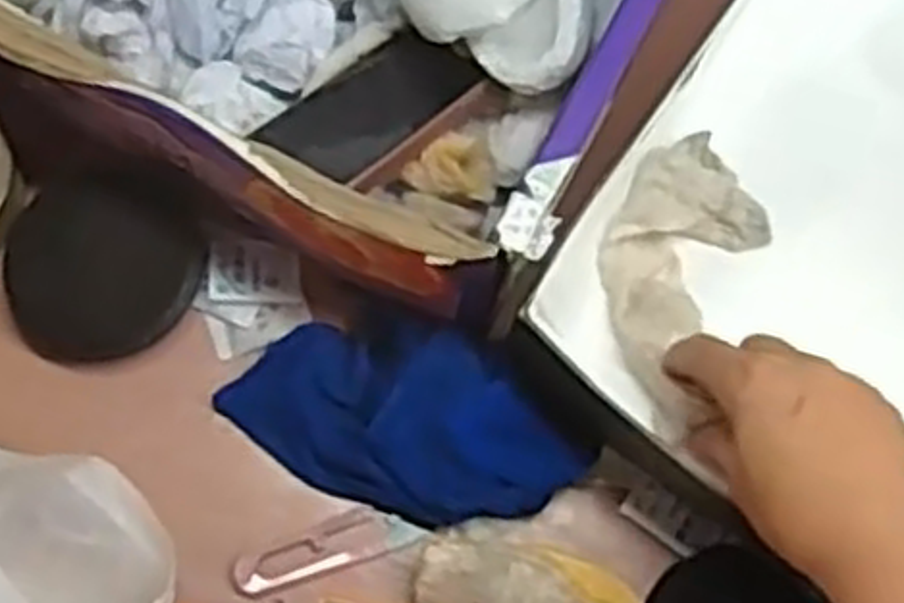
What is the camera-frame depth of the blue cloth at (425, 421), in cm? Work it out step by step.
Edge pixels: (252, 363), (584, 478)
Physical size across the line of sight: about 16.3 cm
Size in pixels = sqrt((584 - 252)^2 + (478 - 363)^2) = 351 px
Focal length: about 1360 px
Distance from the camera = focal length * physical size / size in pixels = 1360 * 16.3 / 351 = 63.2 cm
